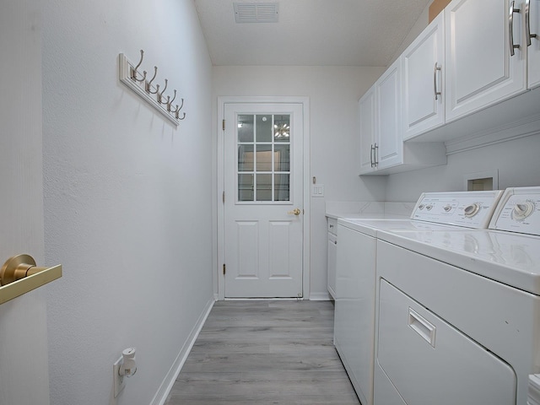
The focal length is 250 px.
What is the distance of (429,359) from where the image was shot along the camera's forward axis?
73cm

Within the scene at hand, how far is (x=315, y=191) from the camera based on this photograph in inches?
104

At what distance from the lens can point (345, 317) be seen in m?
1.53

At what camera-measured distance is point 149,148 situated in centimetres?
115

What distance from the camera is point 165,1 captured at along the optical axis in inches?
52.9

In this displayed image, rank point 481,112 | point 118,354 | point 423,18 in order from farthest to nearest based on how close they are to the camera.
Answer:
point 423,18 > point 481,112 > point 118,354

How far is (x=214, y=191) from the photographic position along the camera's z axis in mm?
2625

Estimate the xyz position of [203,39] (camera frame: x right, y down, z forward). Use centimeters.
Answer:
(-58, -144, 221)

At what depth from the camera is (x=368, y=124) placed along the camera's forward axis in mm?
2354

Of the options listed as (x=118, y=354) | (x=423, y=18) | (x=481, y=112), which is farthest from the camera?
(x=423, y=18)

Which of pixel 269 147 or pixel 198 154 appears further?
pixel 269 147

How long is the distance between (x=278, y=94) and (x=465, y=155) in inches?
69.2

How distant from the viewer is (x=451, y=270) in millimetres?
646

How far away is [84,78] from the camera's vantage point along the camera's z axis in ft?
2.40

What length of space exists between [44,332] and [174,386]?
1254mm

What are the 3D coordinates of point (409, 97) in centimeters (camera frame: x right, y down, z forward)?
(91, -69, 164)

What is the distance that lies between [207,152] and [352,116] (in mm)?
1541

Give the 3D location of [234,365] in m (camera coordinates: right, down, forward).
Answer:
(-0.22, 1.02, 1.57)

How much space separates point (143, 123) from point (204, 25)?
5.02ft

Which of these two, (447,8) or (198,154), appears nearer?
(447,8)

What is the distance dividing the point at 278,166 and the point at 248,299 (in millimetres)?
1426

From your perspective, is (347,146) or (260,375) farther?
(347,146)

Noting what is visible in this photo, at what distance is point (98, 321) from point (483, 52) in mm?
1784
